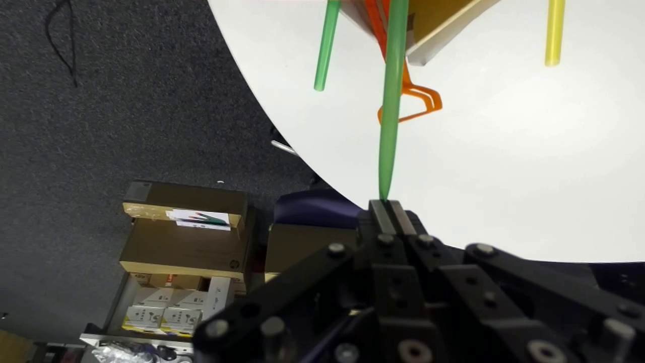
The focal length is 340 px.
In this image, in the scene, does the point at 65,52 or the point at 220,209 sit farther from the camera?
the point at 220,209

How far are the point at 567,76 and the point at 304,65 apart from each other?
268 millimetres

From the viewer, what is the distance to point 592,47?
12.80 inches

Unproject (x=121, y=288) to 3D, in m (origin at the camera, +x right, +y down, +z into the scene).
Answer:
(-1.159, 0.633, 2.038)

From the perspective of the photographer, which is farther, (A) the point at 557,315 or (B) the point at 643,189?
(B) the point at 643,189

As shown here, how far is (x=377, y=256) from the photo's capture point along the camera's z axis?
11.3 cm

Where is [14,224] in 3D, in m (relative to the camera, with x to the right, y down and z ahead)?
(-2.012, 0.287, 2.297)

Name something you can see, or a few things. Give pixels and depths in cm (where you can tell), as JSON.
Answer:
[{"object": "hp logo", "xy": [234, 265], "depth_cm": 176.7}, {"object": "green straw", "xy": [392, 108]}, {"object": "carton", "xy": [187, 249], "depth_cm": 179.0}]

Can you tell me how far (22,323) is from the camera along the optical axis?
4.663m

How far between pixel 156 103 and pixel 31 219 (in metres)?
1.591

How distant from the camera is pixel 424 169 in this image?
1.570ft

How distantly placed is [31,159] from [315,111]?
1.943 meters

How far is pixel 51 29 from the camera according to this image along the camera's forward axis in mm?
1144

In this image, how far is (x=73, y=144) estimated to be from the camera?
5.299 feet

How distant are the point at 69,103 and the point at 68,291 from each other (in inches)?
114.13

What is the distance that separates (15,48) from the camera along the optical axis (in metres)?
1.210

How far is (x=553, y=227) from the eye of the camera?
58.5 cm

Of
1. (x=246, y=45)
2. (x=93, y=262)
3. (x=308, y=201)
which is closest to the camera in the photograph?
(x=246, y=45)
